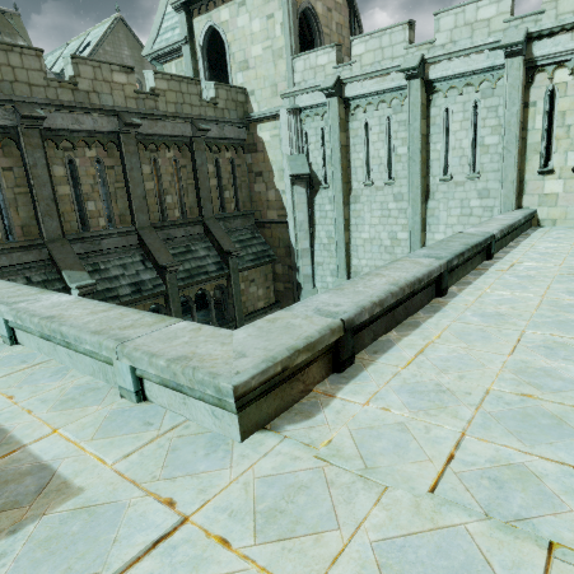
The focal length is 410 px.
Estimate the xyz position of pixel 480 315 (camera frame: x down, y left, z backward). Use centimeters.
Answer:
(39, -271, -555)

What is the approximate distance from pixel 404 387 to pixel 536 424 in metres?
1.11

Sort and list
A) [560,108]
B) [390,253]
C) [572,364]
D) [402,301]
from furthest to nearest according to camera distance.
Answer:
1. [390,253]
2. [560,108]
3. [402,301]
4. [572,364]

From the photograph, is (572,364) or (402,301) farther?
(402,301)

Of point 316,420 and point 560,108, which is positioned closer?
point 316,420

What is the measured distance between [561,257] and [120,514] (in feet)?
30.6

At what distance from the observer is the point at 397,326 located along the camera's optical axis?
5413mm

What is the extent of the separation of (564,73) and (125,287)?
15.7 meters

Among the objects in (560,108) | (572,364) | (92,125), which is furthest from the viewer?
(92,125)

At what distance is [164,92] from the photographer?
1620 centimetres

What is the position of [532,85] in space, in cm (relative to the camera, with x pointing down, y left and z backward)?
(-630, -772, -1245)

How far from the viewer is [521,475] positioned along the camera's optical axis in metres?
2.59

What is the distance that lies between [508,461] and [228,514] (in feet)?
6.28

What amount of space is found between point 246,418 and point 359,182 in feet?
49.8

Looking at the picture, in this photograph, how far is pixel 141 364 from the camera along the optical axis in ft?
12.2

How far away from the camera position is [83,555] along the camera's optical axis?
2.34m

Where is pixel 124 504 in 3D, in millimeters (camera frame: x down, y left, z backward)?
(1418, 1053, -2695)

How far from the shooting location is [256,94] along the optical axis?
62.6ft

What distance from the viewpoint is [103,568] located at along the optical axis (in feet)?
7.36

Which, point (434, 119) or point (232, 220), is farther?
point (232, 220)

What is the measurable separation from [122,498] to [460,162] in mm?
14864

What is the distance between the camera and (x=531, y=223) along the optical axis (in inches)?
516

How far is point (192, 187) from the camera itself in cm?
1789
